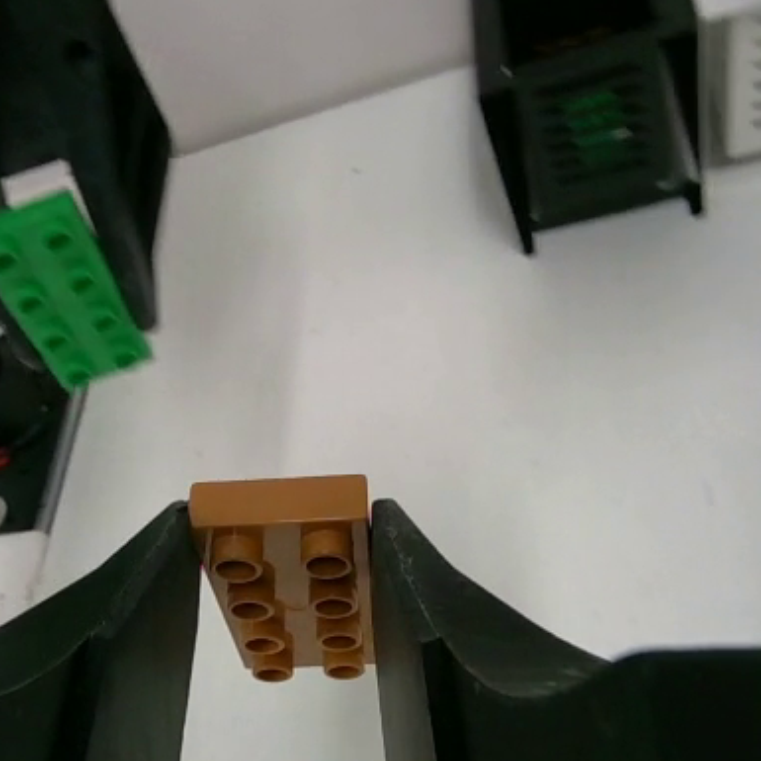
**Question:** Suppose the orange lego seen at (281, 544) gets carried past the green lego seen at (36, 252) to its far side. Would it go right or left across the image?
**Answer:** left

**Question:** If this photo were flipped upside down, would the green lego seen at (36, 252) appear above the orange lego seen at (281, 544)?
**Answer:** no

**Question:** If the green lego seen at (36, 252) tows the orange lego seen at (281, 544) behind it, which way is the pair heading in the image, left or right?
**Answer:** left

